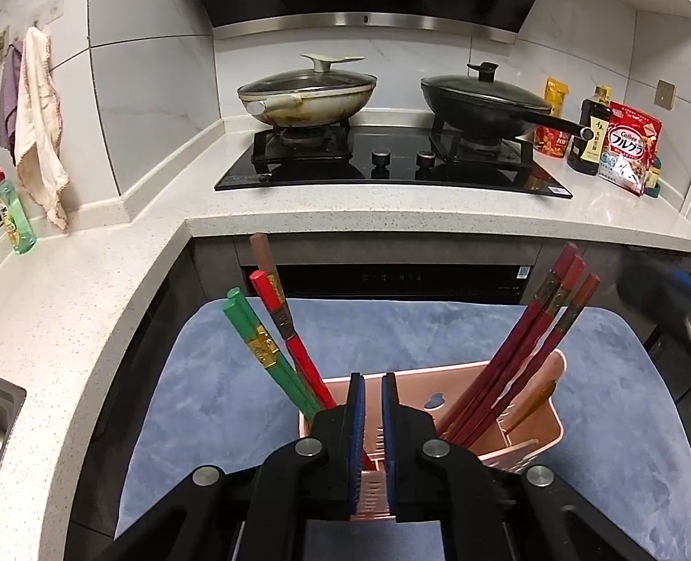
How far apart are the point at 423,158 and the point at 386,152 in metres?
0.075

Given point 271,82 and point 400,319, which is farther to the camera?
point 271,82

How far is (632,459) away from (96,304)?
720 mm

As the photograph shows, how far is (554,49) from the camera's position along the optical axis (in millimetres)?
744

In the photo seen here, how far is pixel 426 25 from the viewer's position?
0.722m

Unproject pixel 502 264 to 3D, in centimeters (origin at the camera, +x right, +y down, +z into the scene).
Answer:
(30.9, -3.3, 61.3)

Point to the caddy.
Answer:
[508,410]

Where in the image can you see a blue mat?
(617, 404)

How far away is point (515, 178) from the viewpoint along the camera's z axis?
0.643 m

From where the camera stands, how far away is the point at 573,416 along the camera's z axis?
11.73 inches

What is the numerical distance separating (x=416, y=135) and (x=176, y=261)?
27.21 inches

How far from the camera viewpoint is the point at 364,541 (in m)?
0.224

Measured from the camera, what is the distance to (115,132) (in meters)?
0.472

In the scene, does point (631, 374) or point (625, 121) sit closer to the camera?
point (631, 374)

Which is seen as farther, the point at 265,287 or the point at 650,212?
the point at 650,212

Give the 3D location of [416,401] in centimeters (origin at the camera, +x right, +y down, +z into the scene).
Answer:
(4.9, 8.5, 22.2)

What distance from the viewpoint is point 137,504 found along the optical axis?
0.768 ft

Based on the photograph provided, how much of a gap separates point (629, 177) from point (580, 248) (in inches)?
16.09

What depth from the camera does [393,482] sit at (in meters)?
0.067
